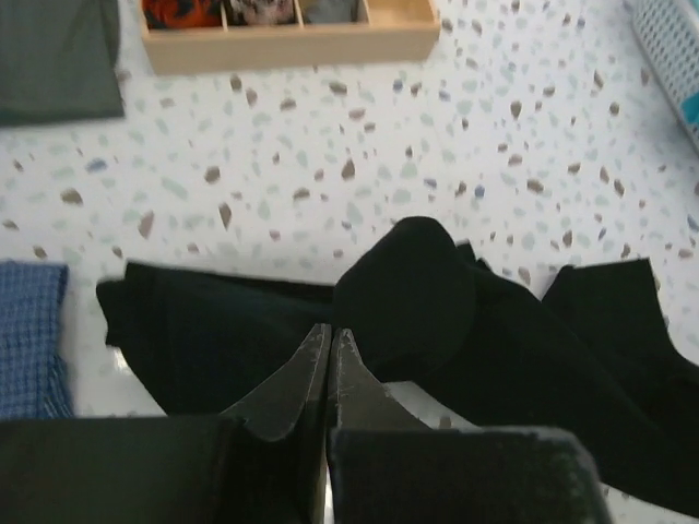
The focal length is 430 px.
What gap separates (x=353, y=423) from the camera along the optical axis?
0.07 metres

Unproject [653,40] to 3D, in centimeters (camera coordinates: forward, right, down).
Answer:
(55.0, 38.8, -29.3)

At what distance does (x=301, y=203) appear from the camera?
43.6 centimetres

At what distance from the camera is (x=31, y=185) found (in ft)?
1.30

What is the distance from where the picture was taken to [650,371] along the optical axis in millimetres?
418

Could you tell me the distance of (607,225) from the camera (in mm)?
492

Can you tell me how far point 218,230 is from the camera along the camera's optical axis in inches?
16.28

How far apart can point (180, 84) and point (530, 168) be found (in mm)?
400

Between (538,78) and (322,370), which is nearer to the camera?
(322,370)

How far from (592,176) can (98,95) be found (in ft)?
1.79

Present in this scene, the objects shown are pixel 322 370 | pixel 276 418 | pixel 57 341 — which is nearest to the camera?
pixel 276 418

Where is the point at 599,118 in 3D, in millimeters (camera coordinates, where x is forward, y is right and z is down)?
(533, 307, -186)

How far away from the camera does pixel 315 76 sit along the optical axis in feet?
1.57

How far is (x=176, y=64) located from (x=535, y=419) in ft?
1.60

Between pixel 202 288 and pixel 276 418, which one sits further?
pixel 202 288

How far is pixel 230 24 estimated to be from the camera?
425 mm

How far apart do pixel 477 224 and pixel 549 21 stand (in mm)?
325
